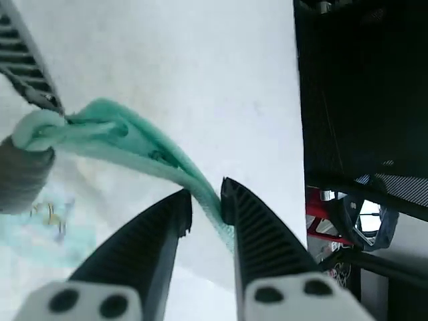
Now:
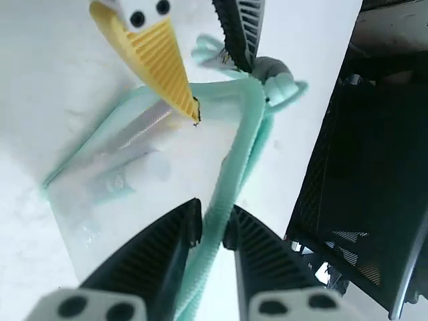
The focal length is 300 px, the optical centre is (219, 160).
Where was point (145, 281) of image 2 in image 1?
on the gripper
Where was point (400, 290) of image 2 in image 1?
out of view
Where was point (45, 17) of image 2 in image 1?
out of view
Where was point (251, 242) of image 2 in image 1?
on the gripper
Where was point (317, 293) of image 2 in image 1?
on the gripper
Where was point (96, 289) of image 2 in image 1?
on the gripper
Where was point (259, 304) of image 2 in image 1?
on the gripper
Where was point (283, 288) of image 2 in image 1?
on the gripper
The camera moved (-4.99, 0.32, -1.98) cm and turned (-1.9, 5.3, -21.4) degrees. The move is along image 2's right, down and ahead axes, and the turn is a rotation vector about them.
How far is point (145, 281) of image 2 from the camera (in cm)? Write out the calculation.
Same point in image 1: it moves with the camera, so can't triangulate
Estimated depth ≈ 8.3 cm
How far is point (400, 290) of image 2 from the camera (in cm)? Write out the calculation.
Same point in image 1: out of view, so can't triangulate
Estimated depth ≈ 61.9 cm
